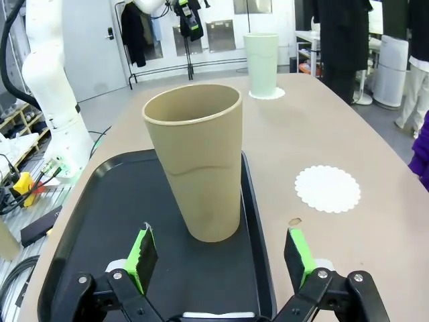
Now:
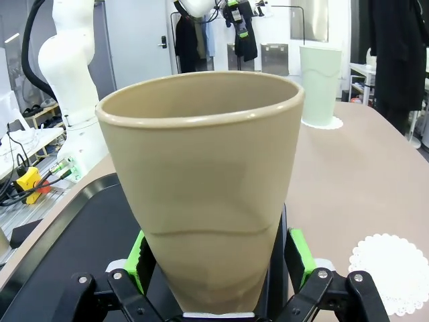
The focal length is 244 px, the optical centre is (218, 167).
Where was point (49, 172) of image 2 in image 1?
[42, 172]
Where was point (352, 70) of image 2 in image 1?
[297, 38]
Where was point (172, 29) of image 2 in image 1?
[117, 20]
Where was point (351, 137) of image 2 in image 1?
[292, 103]
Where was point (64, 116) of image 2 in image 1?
[49, 120]
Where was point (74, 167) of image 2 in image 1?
[63, 164]
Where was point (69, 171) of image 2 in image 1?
[59, 168]
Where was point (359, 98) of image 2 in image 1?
[307, 63]
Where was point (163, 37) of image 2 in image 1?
[110, 28]
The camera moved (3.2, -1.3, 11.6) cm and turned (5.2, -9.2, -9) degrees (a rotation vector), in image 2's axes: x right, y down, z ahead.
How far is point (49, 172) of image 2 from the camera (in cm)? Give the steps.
Match in image 1: (42, 172)
Lens distortion: too large to triangulate
Depth by eye ≈ 54.5 cm
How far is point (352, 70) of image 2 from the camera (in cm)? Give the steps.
Match in image 1: (297, 38)
Lens distortion: too large to triangulate
Depth by eye ≈ 287.0 cm
